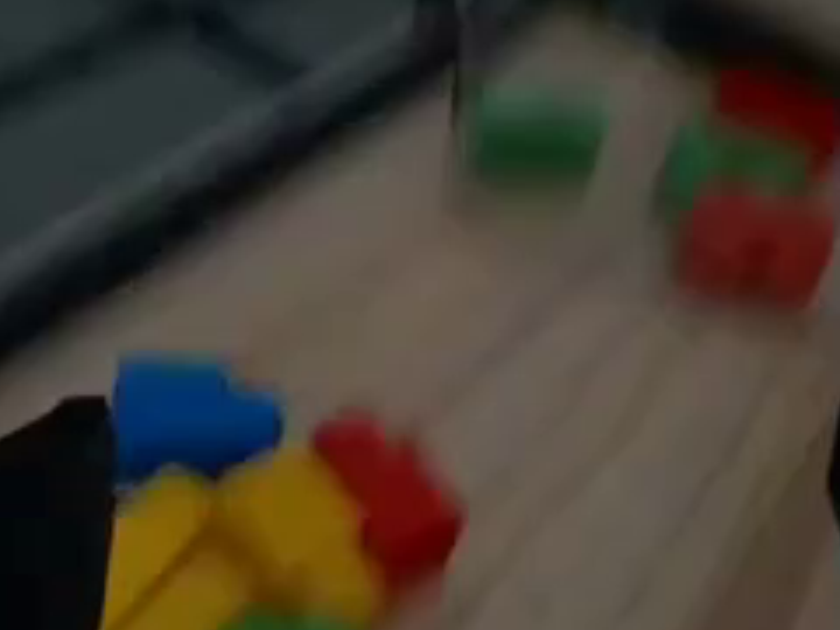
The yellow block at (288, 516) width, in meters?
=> 0.037 meters
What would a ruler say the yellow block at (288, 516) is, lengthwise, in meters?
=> 0.063 meters
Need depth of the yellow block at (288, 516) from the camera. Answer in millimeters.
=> 355 millimeters
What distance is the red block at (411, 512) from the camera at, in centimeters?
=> 36.2 centimeters
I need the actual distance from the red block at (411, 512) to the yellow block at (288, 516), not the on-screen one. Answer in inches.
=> 1.5 inches
